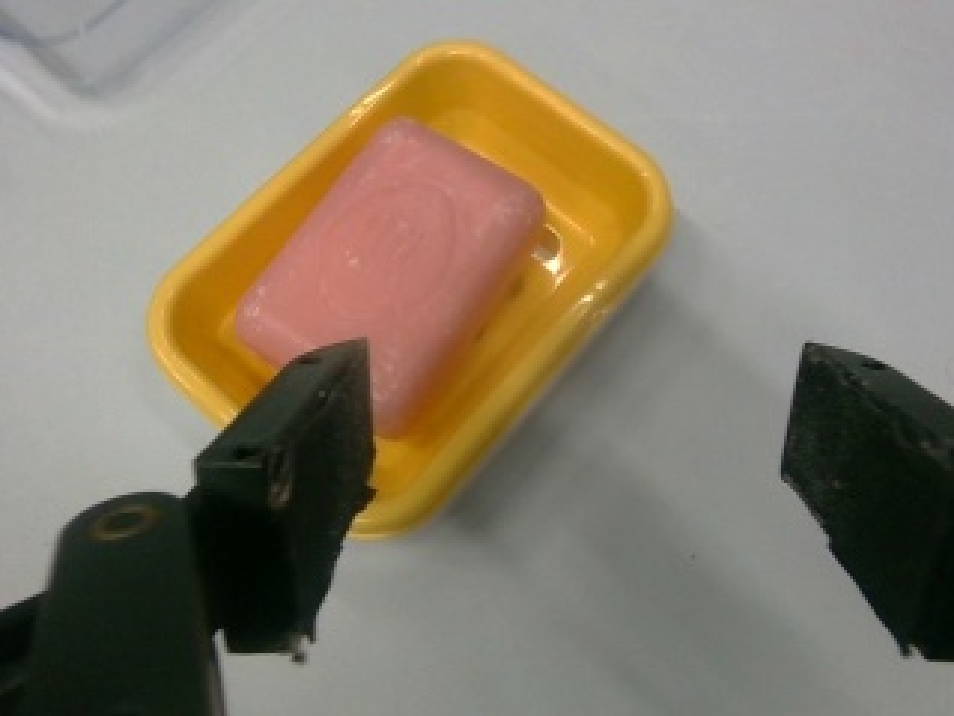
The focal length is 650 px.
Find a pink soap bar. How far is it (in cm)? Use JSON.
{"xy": [395, 267], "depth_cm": 16.3}
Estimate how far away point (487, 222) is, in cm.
16.8
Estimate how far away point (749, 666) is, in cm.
17.6
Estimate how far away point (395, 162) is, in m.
0.173
